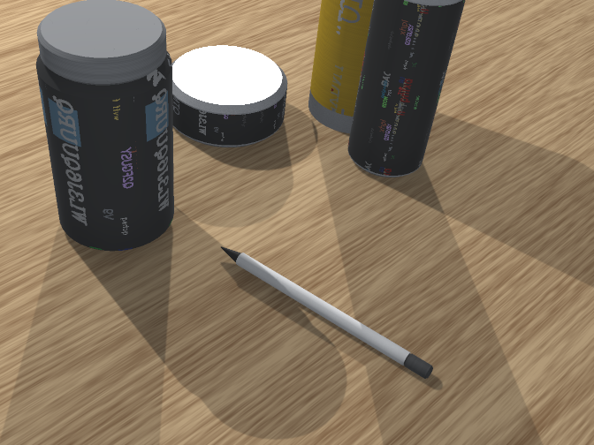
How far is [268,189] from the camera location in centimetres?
49.8

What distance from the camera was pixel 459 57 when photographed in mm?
651

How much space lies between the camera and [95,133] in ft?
1.245

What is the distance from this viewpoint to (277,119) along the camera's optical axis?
53.3 cm

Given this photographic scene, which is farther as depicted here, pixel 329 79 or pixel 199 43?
pixel 199 43

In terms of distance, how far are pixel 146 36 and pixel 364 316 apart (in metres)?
0.189

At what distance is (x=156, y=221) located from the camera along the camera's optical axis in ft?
1.432

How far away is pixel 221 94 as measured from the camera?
51.1cm

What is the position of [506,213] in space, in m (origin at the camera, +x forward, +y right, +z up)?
(0.504, 0.138, 0.006)

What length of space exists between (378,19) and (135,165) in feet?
0.555

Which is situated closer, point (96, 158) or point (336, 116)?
point (96, 158)

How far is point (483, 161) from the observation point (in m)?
0.544

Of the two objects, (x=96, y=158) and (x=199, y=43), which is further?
(x=199, y=43)

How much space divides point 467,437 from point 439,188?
19.2cm

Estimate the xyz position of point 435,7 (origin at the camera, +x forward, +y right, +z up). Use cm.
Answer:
(43.1, 7.8, 12.2)

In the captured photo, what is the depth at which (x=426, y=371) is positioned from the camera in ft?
1.290

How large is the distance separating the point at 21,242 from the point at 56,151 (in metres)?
0.073
